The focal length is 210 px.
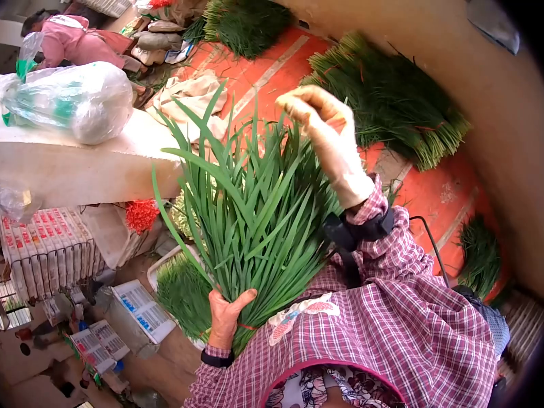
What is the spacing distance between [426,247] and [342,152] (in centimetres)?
142.4

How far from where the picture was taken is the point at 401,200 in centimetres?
109.9

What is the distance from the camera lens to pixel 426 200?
112.7cm

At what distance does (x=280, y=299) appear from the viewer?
14.18 inches

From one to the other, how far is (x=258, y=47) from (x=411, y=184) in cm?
136.4

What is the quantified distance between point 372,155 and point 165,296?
4.998ft

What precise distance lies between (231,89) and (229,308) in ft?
4.700

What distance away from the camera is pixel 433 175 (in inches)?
42.72

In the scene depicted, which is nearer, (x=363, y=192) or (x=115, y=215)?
(x=363, y=192)

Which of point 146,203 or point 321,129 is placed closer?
point 321,129

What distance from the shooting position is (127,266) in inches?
64.39

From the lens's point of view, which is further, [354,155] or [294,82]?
[294,82]

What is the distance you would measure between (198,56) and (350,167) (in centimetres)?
176.7

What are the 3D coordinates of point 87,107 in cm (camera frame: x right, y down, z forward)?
(-48.4, -26.6, 34.8)

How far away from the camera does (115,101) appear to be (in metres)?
0.460

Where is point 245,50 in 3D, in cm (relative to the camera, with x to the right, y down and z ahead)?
(-16.0, -110.1, 118.7)

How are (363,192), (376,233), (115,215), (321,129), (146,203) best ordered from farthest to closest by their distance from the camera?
(115,215) > (146,203) > (376,233) > (363,192) > (321,129)

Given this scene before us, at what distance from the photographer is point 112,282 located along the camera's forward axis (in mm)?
1833

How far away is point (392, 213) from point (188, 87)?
1.441 m

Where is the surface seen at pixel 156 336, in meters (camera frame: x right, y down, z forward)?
(-0.920, 1.109, 1.265)

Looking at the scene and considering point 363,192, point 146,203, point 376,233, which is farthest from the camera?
point 146,203

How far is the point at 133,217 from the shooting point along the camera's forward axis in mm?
829

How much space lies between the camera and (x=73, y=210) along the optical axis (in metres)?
1.303
